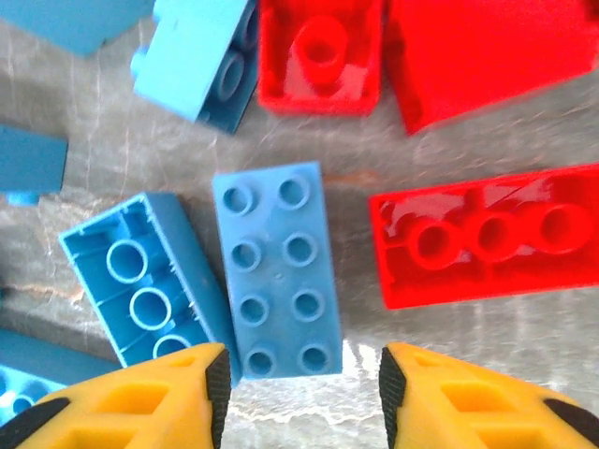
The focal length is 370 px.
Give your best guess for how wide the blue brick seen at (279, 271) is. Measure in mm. roughly 31 mm
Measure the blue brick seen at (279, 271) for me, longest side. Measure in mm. roughly 62 mm
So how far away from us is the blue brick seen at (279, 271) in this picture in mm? roughly 105 mm
